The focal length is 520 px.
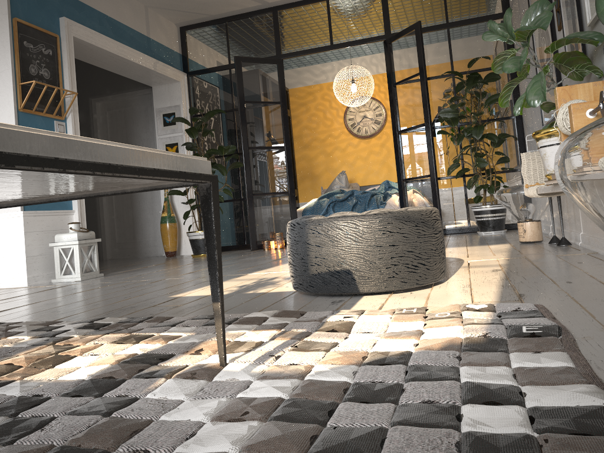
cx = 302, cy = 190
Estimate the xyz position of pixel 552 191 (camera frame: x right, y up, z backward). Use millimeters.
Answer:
(1182, -3, -2458)

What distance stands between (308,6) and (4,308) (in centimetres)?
489

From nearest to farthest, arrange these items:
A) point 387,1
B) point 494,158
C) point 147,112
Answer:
point 494,158
point 387,1
point 147,112

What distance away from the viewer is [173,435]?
0.84 meters

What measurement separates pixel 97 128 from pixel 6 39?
130 inches

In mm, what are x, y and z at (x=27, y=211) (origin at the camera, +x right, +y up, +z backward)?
(-2183, -164, -4149)

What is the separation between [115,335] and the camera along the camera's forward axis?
1660 mm

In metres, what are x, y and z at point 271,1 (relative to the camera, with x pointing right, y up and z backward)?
(-0.37, 2.31, -6.37)

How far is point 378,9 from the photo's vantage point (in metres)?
6.15

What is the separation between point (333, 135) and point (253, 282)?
6.24 metres

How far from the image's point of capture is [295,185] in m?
9.07

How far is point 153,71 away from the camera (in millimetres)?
6197

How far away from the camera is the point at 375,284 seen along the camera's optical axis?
6.92 ft

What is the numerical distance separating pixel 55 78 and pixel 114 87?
2.76m

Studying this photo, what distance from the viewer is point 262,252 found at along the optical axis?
5780 mm

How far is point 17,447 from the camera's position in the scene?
2.77 ft

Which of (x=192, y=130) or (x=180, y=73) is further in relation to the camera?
(x=180, y=73)

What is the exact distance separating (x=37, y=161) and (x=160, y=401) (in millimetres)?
555

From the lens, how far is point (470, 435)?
2.58 feet

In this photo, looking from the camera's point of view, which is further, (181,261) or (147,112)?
(147,112)

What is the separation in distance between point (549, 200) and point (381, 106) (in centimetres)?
531

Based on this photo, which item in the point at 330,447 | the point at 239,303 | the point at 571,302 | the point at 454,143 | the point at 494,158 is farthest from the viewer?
the point at 494,158

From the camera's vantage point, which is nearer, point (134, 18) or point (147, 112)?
point (134, 18)
